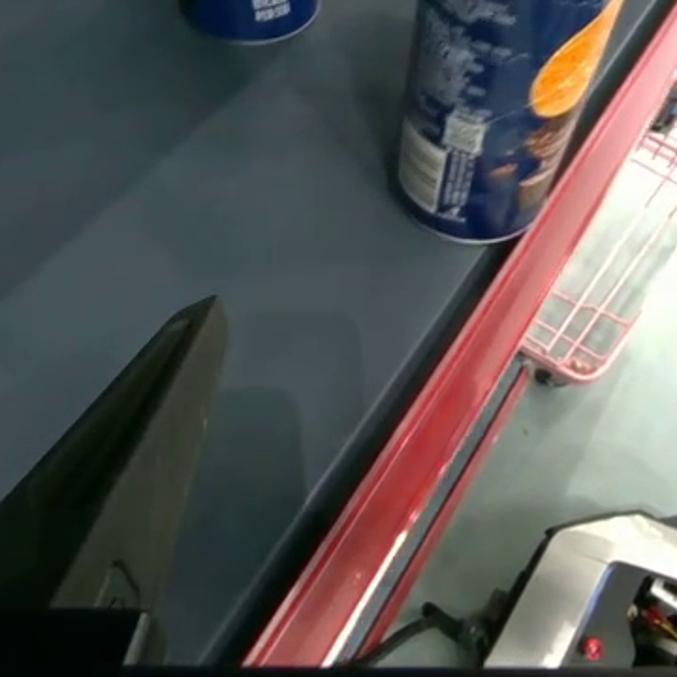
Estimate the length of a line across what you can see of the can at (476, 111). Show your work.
True size ≈ 5.9 cm
Edges: (407, 102), (574, 125)
Size in pixels = √((574 − 407)² + (125 − 102)²) = 169 px
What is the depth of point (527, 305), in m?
0.267
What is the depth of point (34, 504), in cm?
7.8
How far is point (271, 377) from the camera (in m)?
0.216
